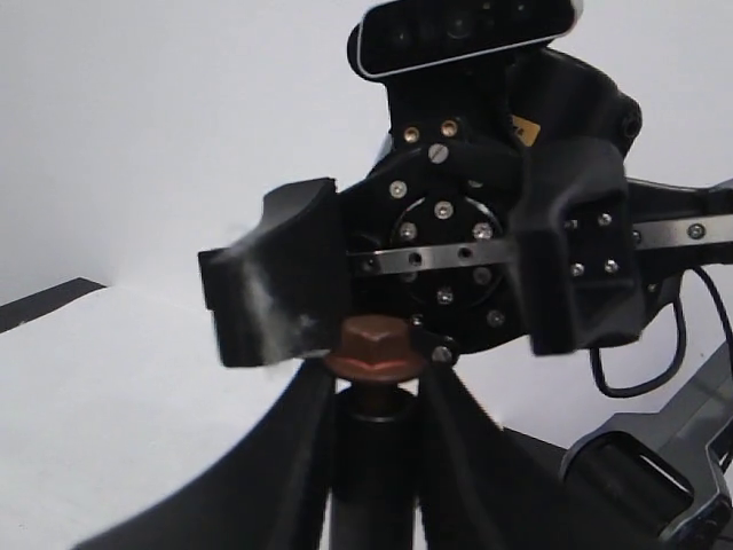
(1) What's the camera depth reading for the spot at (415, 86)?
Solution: approx. 0.195 metres
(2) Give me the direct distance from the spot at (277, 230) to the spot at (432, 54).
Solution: approx. 0.107 metres
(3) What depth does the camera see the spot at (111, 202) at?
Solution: approx. 0.801 metres
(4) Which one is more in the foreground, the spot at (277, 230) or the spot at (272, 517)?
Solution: the spot at (272, 517)
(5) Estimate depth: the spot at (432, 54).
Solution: approx. 0.193 metres
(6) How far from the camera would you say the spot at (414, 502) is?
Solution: approx. 0.108 metres
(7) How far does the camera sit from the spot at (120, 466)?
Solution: approx. 0.512 metres
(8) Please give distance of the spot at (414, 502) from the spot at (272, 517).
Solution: approx. 0.051 metres
